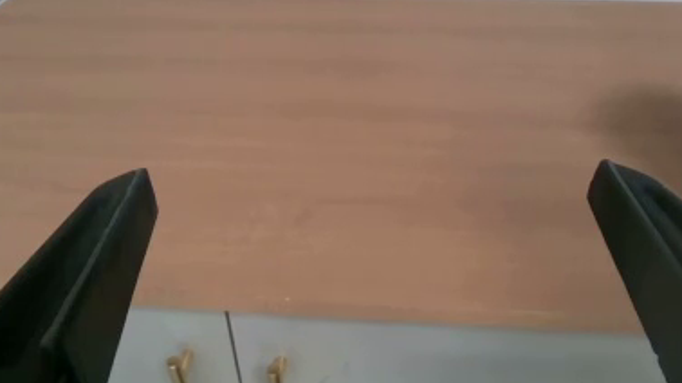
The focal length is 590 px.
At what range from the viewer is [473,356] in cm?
44.5

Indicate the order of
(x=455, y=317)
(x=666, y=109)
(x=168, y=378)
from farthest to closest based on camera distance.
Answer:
(x=666, y=109)
(x=168, y=378)
(x=455, y=317)

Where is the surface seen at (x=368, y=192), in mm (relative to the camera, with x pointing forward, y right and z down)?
(510, 24, 1)

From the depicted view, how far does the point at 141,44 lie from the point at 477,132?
44.3cm

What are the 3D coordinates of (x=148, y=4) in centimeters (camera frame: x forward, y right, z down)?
(85.2, -28.1, -27.2)

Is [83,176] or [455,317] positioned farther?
[83,176]

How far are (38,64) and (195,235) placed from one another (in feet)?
1.309

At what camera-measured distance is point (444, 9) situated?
2.736 ft

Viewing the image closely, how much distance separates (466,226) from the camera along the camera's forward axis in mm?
474

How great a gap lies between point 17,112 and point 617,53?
70.4cm

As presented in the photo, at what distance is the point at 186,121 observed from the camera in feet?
1.967

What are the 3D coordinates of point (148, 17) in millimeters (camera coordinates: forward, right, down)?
(817, -269, -243)

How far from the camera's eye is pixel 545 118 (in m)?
0.607

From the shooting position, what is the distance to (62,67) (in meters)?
0.699

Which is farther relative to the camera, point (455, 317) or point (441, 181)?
point (441, 181)

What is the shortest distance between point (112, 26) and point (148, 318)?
0.511m

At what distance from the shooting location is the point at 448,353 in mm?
443

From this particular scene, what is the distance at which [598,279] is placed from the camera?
42.9cm

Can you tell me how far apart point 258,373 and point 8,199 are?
0.266 m

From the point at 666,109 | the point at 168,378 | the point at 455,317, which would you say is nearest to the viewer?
the point at 455,317

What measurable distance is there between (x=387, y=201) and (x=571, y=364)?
0.635ft

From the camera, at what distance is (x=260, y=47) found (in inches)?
29.08

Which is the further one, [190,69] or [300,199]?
[190,69]
